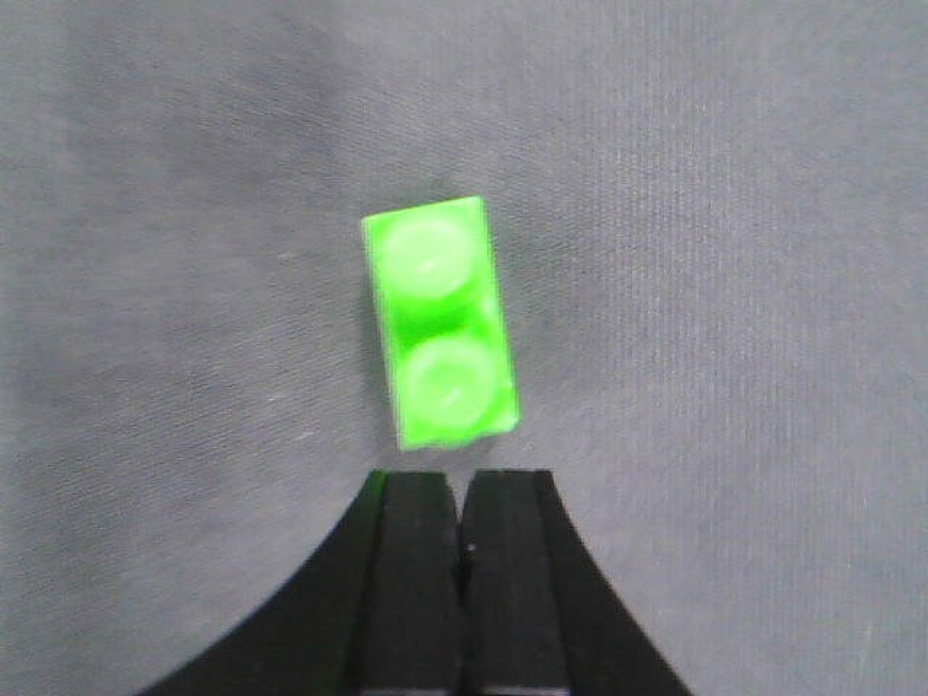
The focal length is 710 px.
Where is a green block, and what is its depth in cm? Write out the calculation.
Location: (429, 254)
Opposite edges: (420, 206), (462, 444)
Span in the image = √((462 - 420)² + (444 - 206)²) = 242 px
Actual span ≈ 6.2 cm
Distance from the camera = focal length · actual span / span in the image = 710 · 6.2 / 242 = 18.2 cm
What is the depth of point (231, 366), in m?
0.227
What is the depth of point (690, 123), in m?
0.230
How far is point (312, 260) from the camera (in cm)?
22.7
